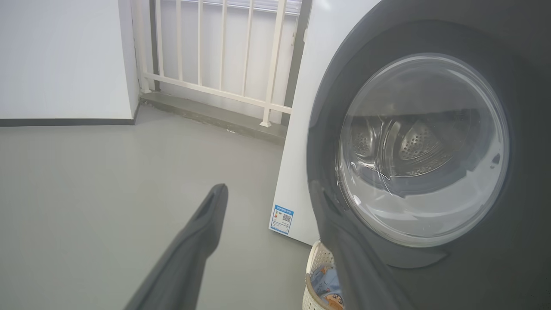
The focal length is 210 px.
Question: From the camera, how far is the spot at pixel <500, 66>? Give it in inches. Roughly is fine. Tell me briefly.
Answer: Somewhere near 14 inches.

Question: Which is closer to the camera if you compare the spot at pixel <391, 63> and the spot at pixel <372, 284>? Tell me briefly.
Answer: The spot at pixel <372, 284> is closer to the camera.

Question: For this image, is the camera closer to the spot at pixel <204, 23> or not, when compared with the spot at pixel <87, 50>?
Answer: no

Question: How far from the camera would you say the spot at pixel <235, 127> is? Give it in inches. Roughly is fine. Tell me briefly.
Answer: Its depth is about 63 inches.

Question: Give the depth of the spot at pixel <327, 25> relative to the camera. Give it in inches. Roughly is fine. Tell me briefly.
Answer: The camera is 18 inches from the spot at pixel <327, 25>.

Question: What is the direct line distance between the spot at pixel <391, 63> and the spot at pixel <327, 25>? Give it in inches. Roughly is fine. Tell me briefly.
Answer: Just about 6 inches.

